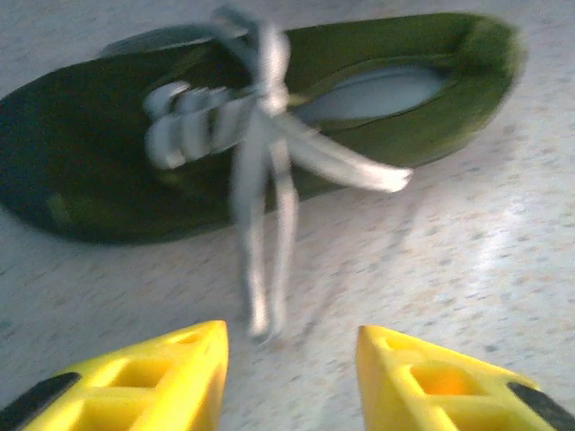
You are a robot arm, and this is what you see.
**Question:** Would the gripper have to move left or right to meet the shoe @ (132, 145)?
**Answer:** left

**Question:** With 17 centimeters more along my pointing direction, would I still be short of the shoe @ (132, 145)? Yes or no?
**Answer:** no

